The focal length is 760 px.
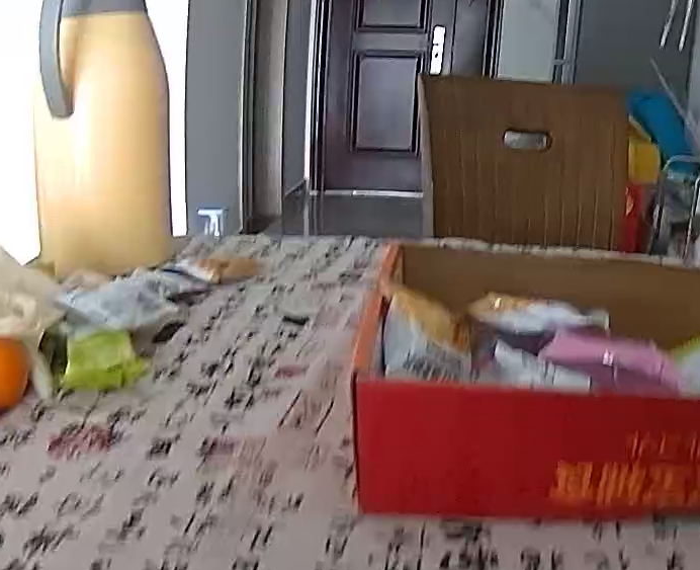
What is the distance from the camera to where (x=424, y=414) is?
0.310 meters

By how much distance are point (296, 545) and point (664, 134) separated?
2721 millimetres

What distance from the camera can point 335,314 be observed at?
59.3 cm

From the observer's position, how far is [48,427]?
0.422 metres

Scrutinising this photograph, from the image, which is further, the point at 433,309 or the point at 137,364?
the point at 137,364

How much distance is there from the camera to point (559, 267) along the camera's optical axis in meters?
0.514

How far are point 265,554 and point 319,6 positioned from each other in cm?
489.1

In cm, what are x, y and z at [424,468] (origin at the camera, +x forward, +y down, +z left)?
(32.0, 7.9, -3.1)

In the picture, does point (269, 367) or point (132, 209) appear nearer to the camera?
point (269, 367)

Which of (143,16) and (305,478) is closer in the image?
(305,478)

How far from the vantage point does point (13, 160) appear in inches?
116.13

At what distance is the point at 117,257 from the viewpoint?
0.698 metres

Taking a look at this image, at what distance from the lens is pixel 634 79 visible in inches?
118.51

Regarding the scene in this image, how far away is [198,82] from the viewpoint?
9.657 feet

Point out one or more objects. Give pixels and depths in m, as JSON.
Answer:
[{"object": "wooden chair", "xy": [529, 165], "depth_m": 1.308}, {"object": "red cardboard box", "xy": [661, 459], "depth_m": 0.302}, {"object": "yellow thermos jug", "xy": [99, 119], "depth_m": 0.663}]

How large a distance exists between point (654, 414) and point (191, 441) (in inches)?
9.54

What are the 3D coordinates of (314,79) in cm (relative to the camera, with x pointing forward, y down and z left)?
(490.2, -135.8, 27.6)

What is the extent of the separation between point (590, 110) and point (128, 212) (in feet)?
3.068
